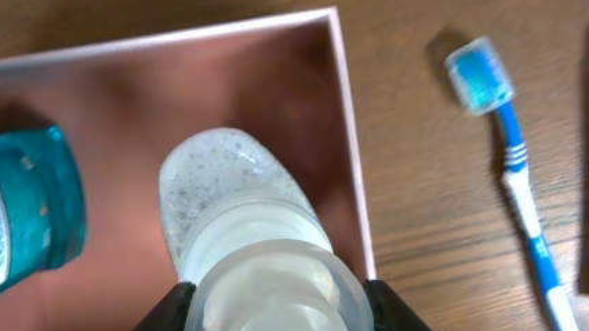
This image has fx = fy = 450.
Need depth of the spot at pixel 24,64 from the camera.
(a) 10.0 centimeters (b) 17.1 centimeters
(b)
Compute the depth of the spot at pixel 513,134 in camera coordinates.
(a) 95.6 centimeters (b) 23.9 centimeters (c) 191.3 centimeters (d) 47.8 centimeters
(b)
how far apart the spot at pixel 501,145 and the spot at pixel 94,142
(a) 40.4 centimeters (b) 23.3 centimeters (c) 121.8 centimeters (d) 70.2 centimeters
(b)
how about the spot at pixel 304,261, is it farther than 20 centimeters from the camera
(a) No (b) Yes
(a)
